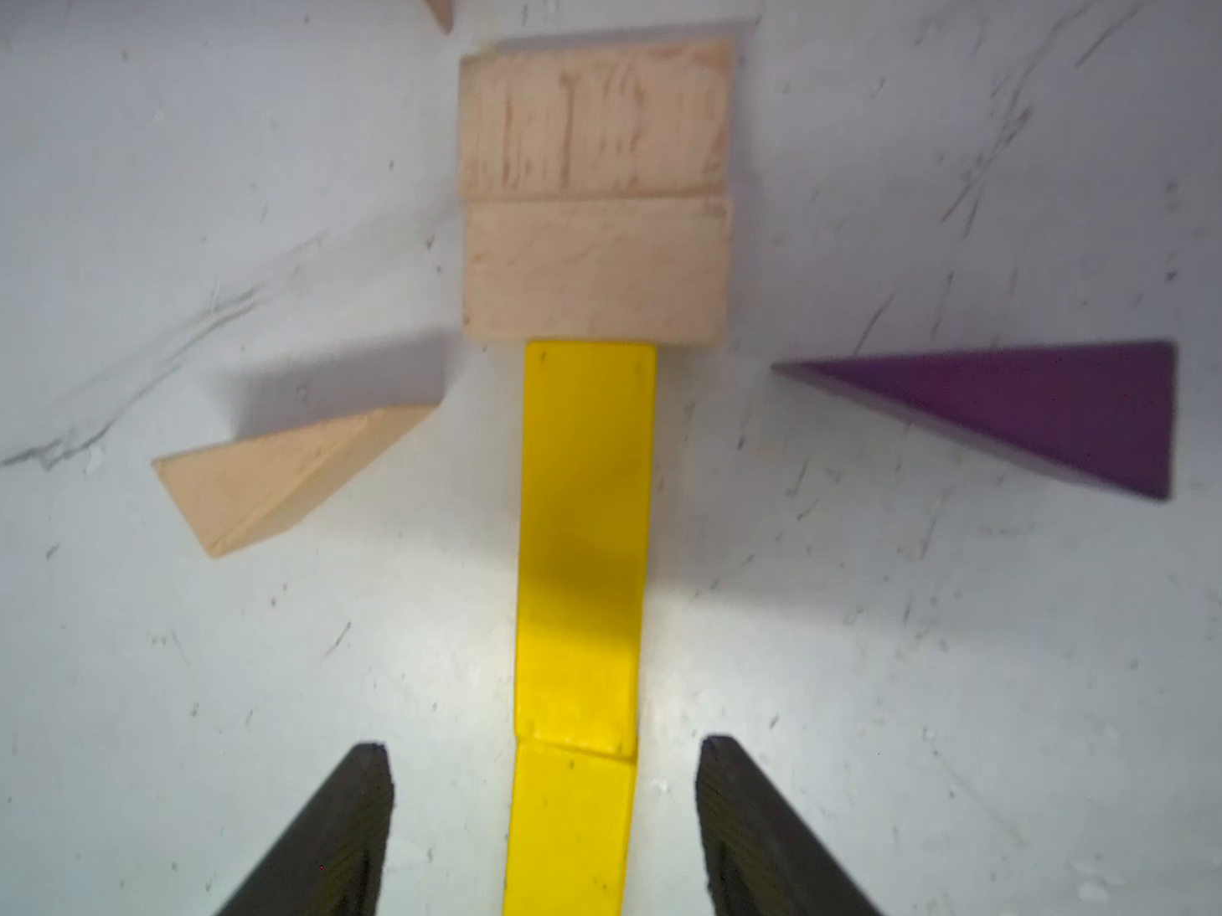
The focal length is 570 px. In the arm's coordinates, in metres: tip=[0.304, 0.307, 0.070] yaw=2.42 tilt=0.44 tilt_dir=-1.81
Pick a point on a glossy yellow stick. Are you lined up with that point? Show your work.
Glossy yellow stick: at (584, 552)
Spot straight below the gripper: (579, 665)
Error right in the image ~ 0.001 m
Error up in the image ~ 0.026 m
Image right, in the arm's axes = (cos(yaw), sin(yaw)) = (cos(2.42), sin(2.42)) = (-0.751, 0.661)
Image up, in the arm's axes = (-sin(yaw), cos(yaw)) = (-0.661, -0.751)
Move = error right * image right + error up * image up = 0.001 * (-0.751, 0.661) + 0.026 * (-0.661, -0.751) = (-0.018, -0.019) m
New position = tip + move = (0.304, 0.307) + (-0.018, -0.019) = (0.286, 0.288) m
Distance to move = sqrt((-0.018)**2 + (-0.019)**2) = 0.026 m
Lined up (within 0.02 m)? 0.026 >= 0.02, so no
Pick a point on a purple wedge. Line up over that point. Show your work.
Purple wedge: at (1031, 412)
Spot straight below the gripper: (579, 665)
Error right in the image ~ 0.082 m
Error up in the image ~ 0.056 m
Image right, in the arm's axes = (cos(yaw), sin(yaw)) = (cos(2.42), sin(2.42)) = (-0.751, 0.661)
Image up, in the arm's axes = (-sin(yaw), cos(yaw)) = (-0.661, -0.751)
Move = error right * image right + error up * image up = 0.082 * (-0.751, 0.661) + 0.056 * (-0.661, -0.751) = (-0.099, 0.012) m
New position = tip + move = (0.304, 0.307) + (-0.099, 0.012) = (0.205, 0.319) m
Distance to move = sqrt((-0.099)**2 + 0.012**2) = 0.100 m
Already lined up (within 0.02 m)? 0.100 >= 0.02, so no
